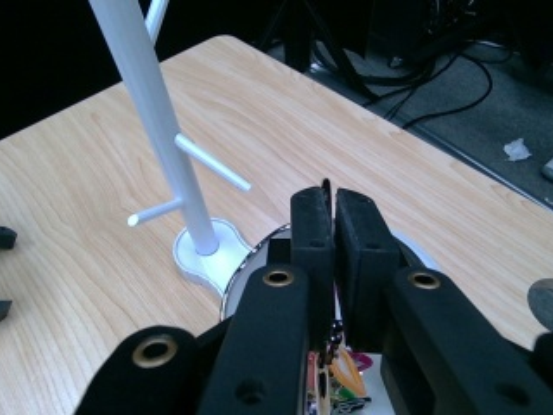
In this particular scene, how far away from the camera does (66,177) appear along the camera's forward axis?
417 mm

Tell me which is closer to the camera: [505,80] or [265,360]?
[265,360]

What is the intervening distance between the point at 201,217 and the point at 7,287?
0.20 metres

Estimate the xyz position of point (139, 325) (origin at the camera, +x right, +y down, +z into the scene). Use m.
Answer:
(-0.108, 0.094, 0.303)

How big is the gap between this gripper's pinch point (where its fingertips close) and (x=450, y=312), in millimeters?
52

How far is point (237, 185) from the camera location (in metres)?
0.24

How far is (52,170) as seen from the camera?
0.43 m

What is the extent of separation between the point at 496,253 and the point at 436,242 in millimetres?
50

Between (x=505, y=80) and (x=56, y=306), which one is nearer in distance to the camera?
(x=56, y=306)

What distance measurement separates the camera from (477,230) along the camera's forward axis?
325 mm

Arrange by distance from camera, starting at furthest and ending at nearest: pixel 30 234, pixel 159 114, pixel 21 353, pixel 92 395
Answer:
pixel 30 234
pixel 21 353
pixel 159 114
pixel 92 395

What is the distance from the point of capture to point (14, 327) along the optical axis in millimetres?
314

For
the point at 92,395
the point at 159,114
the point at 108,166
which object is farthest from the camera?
the point at 108,166

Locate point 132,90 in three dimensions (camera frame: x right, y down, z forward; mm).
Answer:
(-75, -61, 200)

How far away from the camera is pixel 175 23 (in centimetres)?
113.8

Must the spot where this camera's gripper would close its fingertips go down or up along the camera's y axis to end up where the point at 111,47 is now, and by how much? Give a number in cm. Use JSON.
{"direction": "up", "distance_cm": 8.5}

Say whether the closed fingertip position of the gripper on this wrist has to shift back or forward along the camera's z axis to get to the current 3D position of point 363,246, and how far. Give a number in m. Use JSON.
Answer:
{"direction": "back", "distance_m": 0.033}

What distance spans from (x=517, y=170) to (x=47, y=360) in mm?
1332

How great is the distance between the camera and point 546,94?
138.4cm

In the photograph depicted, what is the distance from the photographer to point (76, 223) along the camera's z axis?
1.231 feet

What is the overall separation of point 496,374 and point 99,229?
1.233ft

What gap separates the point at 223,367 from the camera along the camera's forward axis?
5.3 centimetres

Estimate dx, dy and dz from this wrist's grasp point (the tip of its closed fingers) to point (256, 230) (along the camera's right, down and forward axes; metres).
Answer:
(-0.033, 0.013, 0.240)

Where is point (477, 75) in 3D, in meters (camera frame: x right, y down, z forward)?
(0.827, -0.543, 1.488)

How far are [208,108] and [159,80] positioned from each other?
275 millimetres

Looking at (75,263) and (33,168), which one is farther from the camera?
(33,168)

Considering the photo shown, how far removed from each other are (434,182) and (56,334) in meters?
0.36
